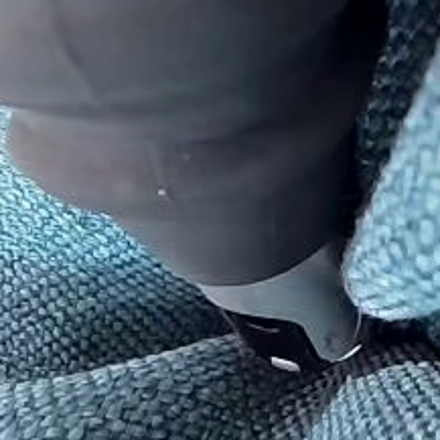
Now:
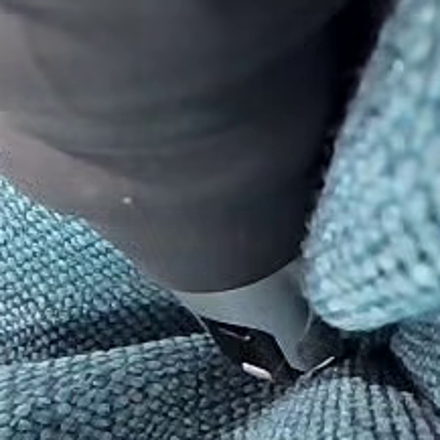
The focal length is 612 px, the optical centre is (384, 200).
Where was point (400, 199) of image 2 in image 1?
moved
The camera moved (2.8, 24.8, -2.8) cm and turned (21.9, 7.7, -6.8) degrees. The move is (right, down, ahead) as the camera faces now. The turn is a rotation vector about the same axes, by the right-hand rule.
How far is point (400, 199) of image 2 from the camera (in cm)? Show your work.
Same point in image 1: it moved, so can't triangulate
Estimated depth ≈ 4.4 cm
